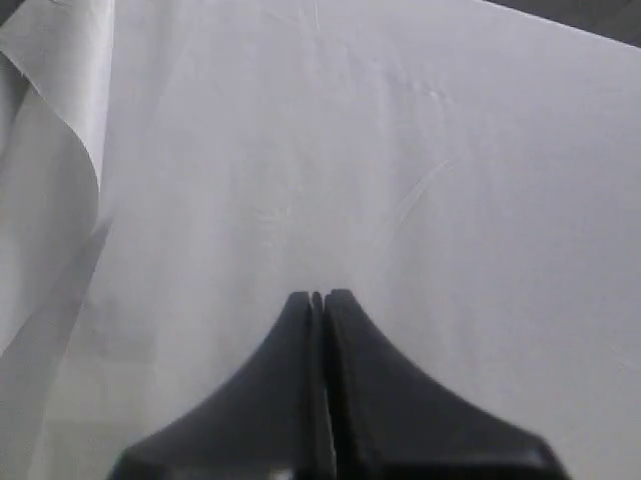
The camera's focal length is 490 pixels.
What's the depth of pixel (x=363, y=62) in this frame? (Unit: cm) Reply in plain English. 51.1cm or so.
Not the pixel distance, the real one: how far is pixel (x=363, y=62) from pixel (x=376, y=193)? (Unit: cm) Reply in plain English. Looks like 14.3cm.
distance camera pixel (x=300, y=64)
(Unit: cm) Reply in plain English. About 48.5cm from the camera.
how far away is pixel (x=354, y=76) from pixel (x=273, y=49)
(Unit: cm) Reply in plain English. ~8.6cm
From where this photo was taken, how far away is pixel (x=288, y=66)? (Unit: cm) Reply in plain English. Around 47.9cm.
